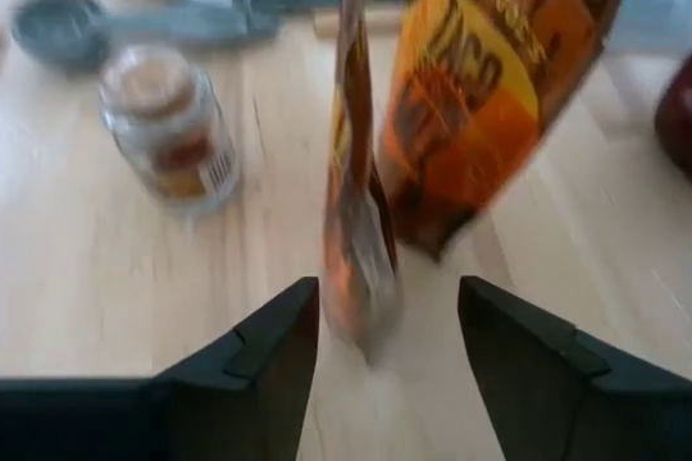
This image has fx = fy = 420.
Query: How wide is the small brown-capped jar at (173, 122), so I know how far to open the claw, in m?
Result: 0.040
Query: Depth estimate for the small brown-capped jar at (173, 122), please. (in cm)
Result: 14.5
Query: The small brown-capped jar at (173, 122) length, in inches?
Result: 2.7
